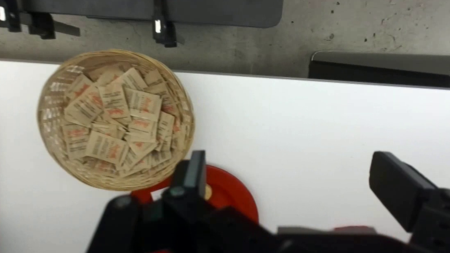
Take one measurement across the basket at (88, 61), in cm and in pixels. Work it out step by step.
Physical size ≈ 22.2 cm
Opposite edges: (39, 129), (192, 111)
Apparent size = √((192 − 39)² + (129 − 111)²) = 154 px
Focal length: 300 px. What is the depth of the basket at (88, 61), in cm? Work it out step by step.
Depth = focal length × physical size / apparent size = 300 × 22.2 / 154 = 43.2 cm
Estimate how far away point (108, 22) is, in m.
1.286
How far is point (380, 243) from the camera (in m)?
0.093
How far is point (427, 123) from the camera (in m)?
0.585
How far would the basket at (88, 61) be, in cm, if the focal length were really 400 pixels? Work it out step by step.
Depth = focal length × physical size / apparent size = 400 × 22.2 / 154 = 57.7 cm
